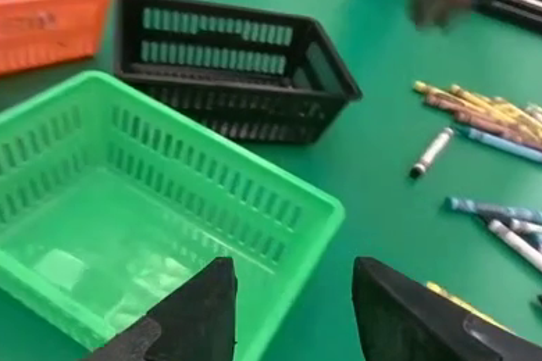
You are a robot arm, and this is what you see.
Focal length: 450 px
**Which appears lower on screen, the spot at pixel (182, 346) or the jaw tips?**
In the photo, the spot at pixel (182, 346) appears lower than the jaw tips.

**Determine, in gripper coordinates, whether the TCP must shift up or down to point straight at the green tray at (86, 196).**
The gripper should go down.

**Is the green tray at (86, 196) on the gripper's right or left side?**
From what I can see, left.

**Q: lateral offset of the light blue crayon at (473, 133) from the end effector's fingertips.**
Looks like 7.3 inches to the right.

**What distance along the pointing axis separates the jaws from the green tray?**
Close to 5.5 inches.

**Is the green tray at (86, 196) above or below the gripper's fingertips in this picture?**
In the picture, the green tray at (86, 196) is above the gripper's fingertips.

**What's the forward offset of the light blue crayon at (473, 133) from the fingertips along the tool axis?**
It's 11.8 inches.

